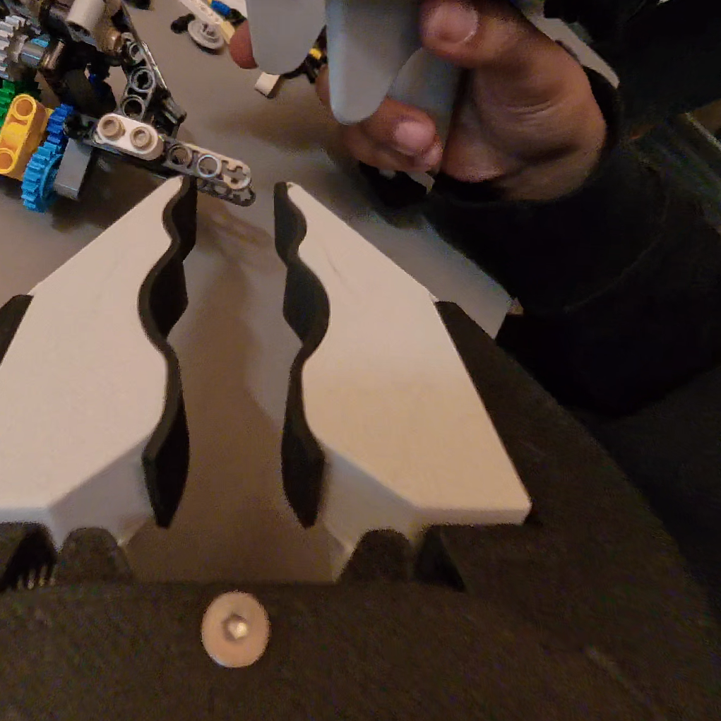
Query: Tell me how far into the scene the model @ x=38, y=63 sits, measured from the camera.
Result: Approximately 0.121 metres.
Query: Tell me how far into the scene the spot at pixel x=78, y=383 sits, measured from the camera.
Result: Approximately 0.075 metres.
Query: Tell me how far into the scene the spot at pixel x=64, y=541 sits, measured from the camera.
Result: Approximately 0.062 metres.
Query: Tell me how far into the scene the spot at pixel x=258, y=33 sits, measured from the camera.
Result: Approximately 0.177 metres.
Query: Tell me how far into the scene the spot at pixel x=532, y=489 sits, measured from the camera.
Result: Approximately 0.076 metres.
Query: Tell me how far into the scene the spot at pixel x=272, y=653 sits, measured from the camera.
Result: Approximately 0.056 metres.
